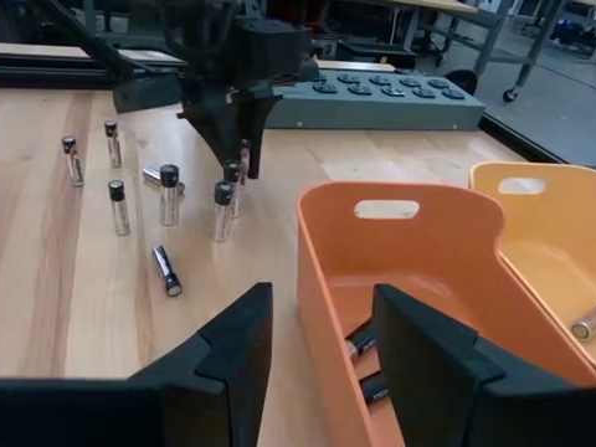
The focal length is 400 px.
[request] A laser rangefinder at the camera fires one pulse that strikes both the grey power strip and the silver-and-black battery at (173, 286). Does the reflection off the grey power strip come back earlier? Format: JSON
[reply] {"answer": "no"}
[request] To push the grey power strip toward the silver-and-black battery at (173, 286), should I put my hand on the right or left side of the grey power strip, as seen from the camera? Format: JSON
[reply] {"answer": "right"}
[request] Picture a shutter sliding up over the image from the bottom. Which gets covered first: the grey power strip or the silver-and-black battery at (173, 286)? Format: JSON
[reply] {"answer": "the silver-and-black battery"}
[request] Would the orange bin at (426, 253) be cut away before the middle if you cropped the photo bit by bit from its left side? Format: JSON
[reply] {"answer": "no"}
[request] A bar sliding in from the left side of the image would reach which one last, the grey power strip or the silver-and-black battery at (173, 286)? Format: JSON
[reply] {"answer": "the grey power strip"}
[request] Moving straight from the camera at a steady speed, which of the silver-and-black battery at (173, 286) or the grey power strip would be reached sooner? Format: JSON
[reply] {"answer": "the silver-and-black battery"}
